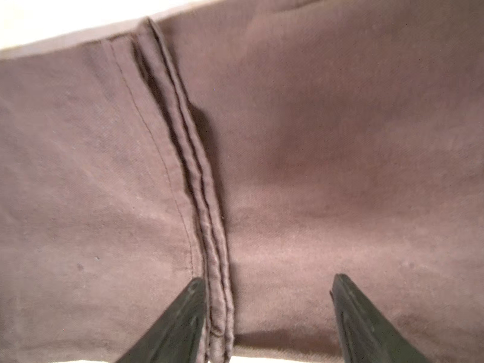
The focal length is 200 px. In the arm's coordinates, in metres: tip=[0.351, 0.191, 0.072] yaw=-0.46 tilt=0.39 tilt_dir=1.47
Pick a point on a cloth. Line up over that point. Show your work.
Cloth: at (359, 122)
Spot straight below the gripper: (277, 249)
Error right in the image ≈ 0.049 m
Error up in the image ≈ 0.079 m
Image right, in the arm's axes = (cos(yaw), sin(yaw)) = (cos(-0.46), sin(-0.46)) = (0.896, -0.444)
Image up, in the arm's axes = (-sin(yaw), cos(yaw)) = (0.444, 0.896)
Move = error right × image right + error up × image up = 0.049 × (0.896, -0.444) + 0.079 × (0.444, 0.896) = (0.079, 0.049) m
Goal = tip + move = (0.351, 0.191) + (0.079, 0.049) = (0.430, 0.240) m
Distance to move = √(0.079² + 0.049²) = 0.093 m
Lined up before the move (within 0.02 m)? 0.093 ≥ 0.02, so no
